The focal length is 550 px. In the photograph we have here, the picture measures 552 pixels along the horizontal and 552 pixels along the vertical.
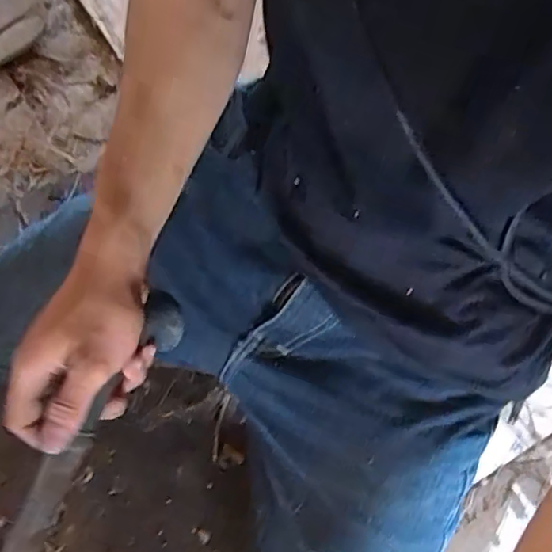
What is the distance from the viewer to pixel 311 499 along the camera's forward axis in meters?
0.456

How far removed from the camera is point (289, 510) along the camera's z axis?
18.34 inches

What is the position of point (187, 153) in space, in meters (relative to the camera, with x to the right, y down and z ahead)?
(-0.064, -0.081, 0.427)

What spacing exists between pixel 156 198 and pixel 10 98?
627 millimetres

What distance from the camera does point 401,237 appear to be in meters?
0.404

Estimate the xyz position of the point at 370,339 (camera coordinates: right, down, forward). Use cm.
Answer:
(7.4, 5.4, 43.7)

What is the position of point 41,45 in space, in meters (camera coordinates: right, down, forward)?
(-0.374, -0.345, 0.977)

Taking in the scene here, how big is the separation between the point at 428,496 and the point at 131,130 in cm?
35.3

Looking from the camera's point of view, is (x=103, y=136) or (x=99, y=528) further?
(x=103, y=136)

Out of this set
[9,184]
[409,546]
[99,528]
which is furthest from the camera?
[9,184]

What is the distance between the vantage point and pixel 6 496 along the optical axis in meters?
0.657

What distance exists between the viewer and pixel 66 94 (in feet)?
3.054

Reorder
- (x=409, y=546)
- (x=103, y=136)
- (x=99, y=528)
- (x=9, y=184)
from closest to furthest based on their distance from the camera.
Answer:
(x=409, y=546) < (x=99, y=528) < (x=9, y=184) < (x=103, y=136)

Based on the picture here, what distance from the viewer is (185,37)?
418 millimetres

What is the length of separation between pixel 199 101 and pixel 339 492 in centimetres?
32.1

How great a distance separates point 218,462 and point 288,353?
0.261m

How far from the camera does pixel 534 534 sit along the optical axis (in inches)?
5.83

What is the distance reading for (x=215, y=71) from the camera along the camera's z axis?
1.449 ft

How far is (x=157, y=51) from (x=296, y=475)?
34.1 cm

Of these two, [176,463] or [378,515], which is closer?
[378,515]

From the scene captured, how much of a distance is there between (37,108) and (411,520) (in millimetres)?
802

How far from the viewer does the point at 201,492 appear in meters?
0.650
